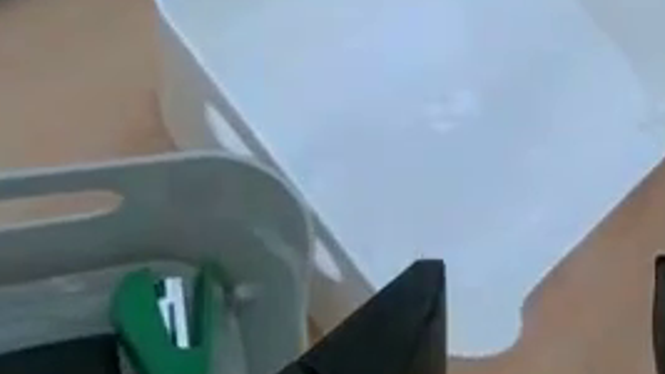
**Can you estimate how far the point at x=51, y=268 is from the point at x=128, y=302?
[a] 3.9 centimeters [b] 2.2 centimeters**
b

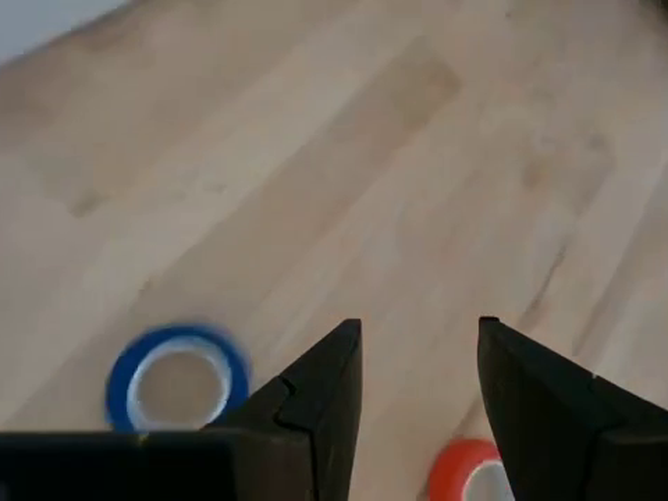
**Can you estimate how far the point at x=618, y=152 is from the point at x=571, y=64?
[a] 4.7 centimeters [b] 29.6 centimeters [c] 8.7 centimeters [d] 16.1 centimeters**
c

